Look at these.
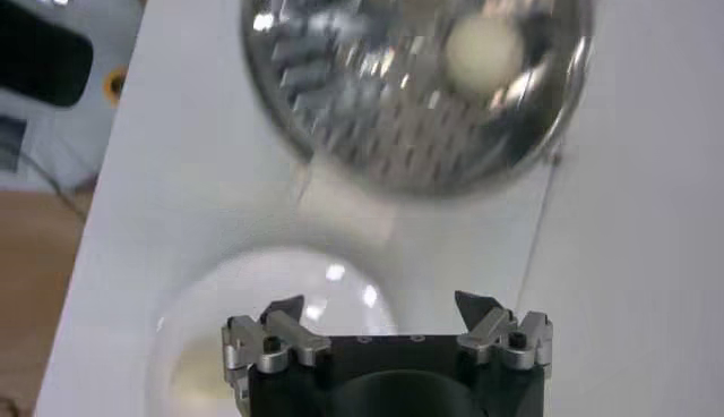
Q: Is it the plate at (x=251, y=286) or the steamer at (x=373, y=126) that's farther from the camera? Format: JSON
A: {"value": "plate"}
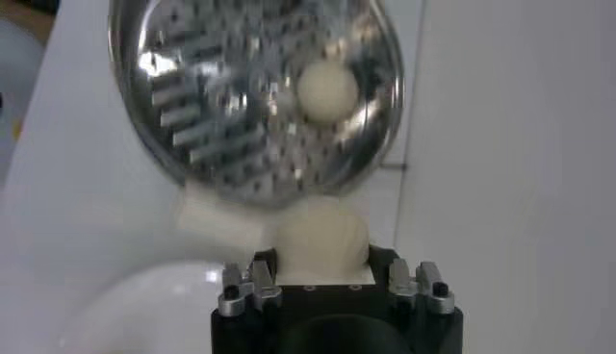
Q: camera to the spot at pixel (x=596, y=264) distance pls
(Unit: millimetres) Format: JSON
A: {"value_mm": 335}
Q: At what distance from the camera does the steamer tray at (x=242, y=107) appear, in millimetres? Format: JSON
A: {"value_mm": 365}
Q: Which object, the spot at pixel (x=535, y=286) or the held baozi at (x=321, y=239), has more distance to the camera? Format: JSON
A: {"value": "spot at pixel (x=535, y=286)"}
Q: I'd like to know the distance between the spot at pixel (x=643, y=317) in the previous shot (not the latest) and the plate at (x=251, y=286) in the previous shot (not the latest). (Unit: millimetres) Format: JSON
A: {"value_mm": 648}
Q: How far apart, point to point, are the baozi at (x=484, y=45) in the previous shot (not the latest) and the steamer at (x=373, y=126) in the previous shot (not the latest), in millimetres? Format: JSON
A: {"value_mm": 123}
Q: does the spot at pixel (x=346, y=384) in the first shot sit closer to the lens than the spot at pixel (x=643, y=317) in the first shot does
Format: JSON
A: {"value": true}
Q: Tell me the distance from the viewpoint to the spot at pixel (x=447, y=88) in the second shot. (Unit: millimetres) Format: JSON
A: {"value_mm": 589}
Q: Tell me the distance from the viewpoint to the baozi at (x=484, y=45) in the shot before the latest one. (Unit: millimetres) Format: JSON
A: {"value_mm": 335}
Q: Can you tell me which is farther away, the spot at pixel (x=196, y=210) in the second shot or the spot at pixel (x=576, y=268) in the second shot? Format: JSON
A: {"value": "spot at pixel (x=576, y=268) in the second shot"}
